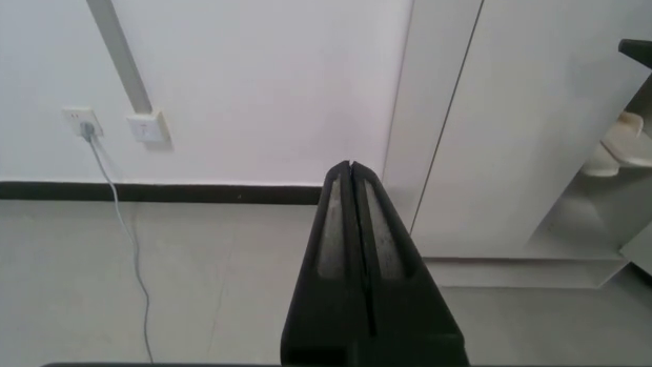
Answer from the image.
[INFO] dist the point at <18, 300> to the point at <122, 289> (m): 0.218
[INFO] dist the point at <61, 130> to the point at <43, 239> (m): 0.284
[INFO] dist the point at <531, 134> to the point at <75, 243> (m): 0.983
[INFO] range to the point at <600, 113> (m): 0.450
